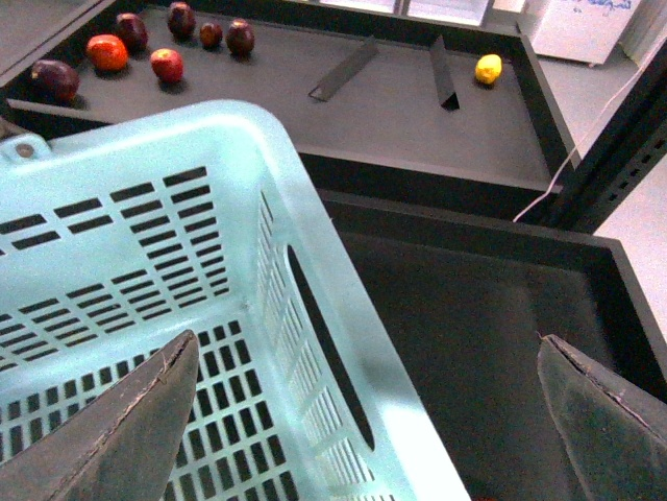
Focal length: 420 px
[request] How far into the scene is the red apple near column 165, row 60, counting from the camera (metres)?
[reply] approximately 0.876 metres
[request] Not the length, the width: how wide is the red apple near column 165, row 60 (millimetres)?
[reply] approximately 64 millimetres
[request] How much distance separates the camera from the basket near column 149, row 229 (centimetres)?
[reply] approximately 25.9 centimetres
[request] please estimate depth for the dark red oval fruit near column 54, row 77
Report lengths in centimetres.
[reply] approximately 78.1 centimetres
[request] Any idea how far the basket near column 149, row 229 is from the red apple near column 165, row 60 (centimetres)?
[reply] approximately 77.5 centimetres
